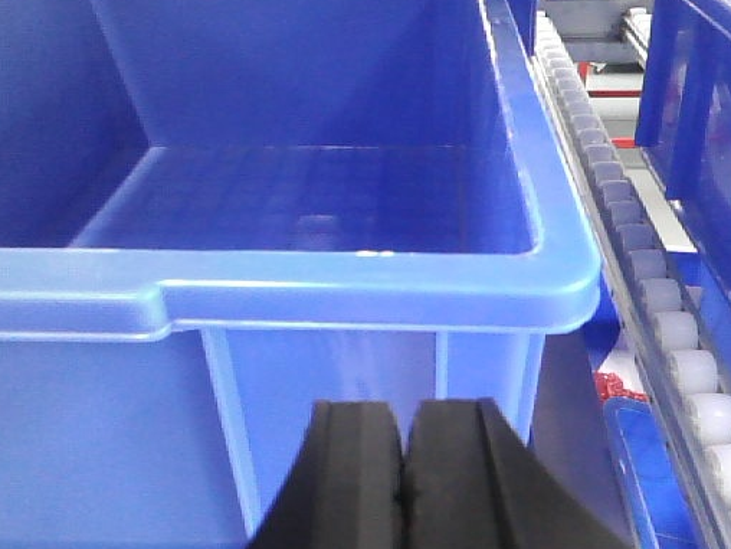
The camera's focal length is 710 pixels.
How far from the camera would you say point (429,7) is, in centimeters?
59.2cm

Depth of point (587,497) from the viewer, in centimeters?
32.4cm

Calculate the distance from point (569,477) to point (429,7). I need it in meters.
0.414m

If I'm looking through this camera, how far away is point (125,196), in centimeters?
59.8cm

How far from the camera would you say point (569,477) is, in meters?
0.333m

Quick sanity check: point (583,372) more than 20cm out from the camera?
yes

